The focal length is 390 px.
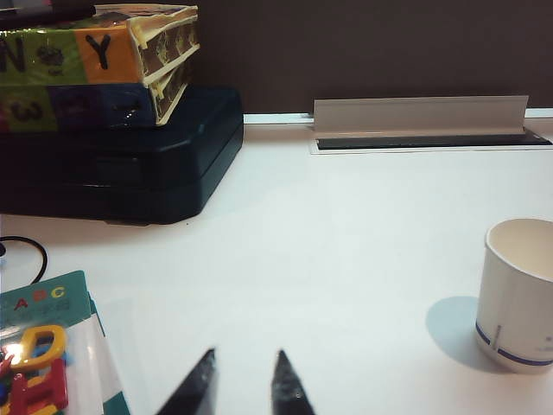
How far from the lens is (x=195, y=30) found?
606 millimetres

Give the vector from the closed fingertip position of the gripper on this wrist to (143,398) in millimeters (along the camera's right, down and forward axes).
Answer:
(-81, 84, 158)

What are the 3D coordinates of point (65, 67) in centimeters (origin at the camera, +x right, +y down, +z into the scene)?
(-21.3, -13.8, 38.3)

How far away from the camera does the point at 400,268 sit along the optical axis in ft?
1.19

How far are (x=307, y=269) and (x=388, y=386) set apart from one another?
0.426ft

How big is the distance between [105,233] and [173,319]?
0.16 meters

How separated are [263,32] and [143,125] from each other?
1.020 ft

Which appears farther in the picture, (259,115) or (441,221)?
(259,115)

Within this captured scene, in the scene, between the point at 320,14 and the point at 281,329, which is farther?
the point at 320,14

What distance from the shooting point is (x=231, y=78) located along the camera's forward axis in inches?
26.77

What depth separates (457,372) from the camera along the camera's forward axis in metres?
0.27

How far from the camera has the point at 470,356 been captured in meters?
0.28

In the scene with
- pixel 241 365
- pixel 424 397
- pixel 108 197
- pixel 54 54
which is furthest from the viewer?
pixel 108 197

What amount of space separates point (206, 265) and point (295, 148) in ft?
1.03

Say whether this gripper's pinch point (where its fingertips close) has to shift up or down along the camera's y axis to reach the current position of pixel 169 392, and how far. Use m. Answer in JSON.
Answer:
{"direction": "down", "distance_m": 0.082}

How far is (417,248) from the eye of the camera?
1.277ft

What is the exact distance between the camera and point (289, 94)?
69.9cm

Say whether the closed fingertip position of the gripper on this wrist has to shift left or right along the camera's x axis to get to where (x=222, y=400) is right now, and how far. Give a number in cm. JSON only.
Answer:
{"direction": "left", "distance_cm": 3.0}

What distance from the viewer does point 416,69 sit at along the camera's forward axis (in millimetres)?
683

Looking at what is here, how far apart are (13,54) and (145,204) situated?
188mm

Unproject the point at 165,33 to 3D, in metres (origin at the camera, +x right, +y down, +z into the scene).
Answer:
(-0.138, -0.204, 0.458)

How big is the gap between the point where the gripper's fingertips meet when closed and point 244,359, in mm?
196

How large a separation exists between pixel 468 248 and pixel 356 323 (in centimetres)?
15.9

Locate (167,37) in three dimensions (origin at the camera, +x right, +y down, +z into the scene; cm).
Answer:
(-13.7, -20.1, 46.4)

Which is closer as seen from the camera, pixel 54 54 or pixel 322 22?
pixel 54 54

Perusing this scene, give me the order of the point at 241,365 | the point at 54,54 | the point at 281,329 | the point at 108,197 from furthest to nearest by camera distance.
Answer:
the point at 108,197, the point at 54,54, the point at 281,329, the point at 241,365

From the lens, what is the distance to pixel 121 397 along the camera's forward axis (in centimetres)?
23.7
